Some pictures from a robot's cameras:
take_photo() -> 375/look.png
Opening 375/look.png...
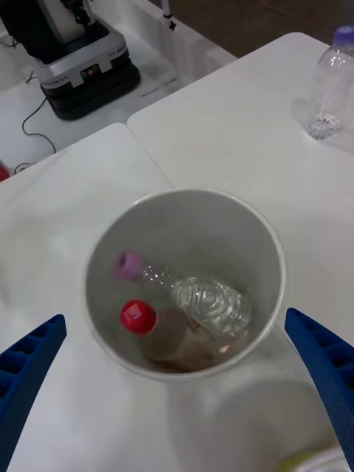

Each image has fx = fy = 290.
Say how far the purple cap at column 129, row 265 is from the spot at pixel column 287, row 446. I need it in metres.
It comes to 0.32 m.

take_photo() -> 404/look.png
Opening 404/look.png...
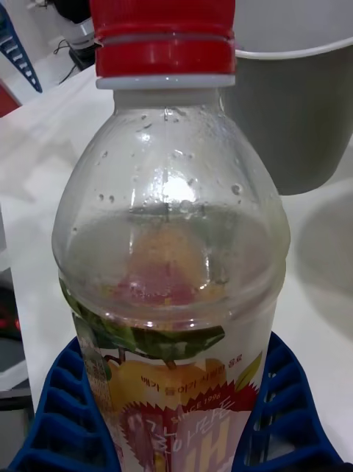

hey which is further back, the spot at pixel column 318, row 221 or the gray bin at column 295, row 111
The spot at pixel column 318, row 221 is the more distant one.

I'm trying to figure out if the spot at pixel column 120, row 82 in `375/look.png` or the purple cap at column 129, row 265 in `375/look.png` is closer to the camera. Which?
Going with the purple cap at column 129, row 265 in `375/look.png`.

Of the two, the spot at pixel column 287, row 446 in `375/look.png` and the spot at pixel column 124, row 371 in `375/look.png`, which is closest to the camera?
Looks like the spot at pixel column 287, row 446 in `375/look.png`.

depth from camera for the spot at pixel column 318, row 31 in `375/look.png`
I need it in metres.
The depth is 2.08 m.

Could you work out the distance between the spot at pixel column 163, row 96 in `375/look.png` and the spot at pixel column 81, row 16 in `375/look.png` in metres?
approx 0.70 m

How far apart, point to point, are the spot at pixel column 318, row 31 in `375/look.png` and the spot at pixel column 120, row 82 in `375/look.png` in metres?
Estimated: 1.49 m.

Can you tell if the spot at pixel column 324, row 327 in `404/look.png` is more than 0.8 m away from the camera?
No

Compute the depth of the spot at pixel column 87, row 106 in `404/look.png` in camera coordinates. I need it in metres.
Roughly 0.70 m from the viewpoint.

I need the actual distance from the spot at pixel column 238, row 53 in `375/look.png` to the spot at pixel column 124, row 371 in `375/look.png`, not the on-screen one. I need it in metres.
Best guess: 2.33 m.

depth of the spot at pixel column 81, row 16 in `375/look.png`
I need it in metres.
I'd say 1.85 m.

